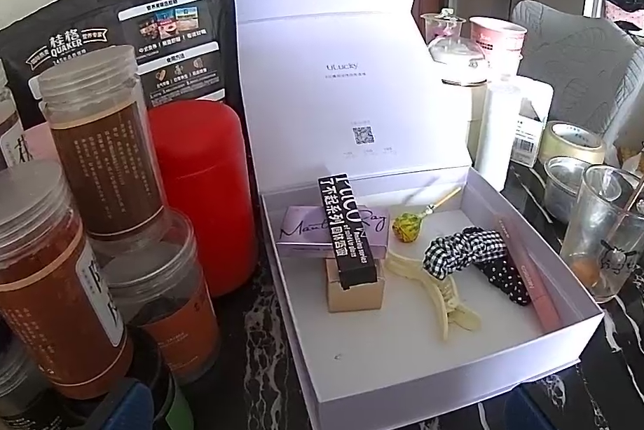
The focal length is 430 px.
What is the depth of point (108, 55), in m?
0.197
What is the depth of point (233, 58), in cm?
39.4
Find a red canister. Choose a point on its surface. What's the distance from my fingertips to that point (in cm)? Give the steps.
Where the fingertips would meet: at (323, 369), depth ≈ 13.1 cm
Red canister: at (195, 135), depth ≈ 29.2 cm
Ahead = object depth - fingertip depth = 29.2 - 13.1 = 16.1 cm
Right of the fingertips ≈ -9.3 cm
Down from the fingertips ≈ -12.3 cm
Total distance = √(ahead² + right² + down²) = √(16.1² + (-9.3)² + (-12.3)²) = 22.3 cm
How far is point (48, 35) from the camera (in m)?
0.272
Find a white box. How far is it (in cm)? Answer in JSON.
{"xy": [340, 78], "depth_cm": 43.3}
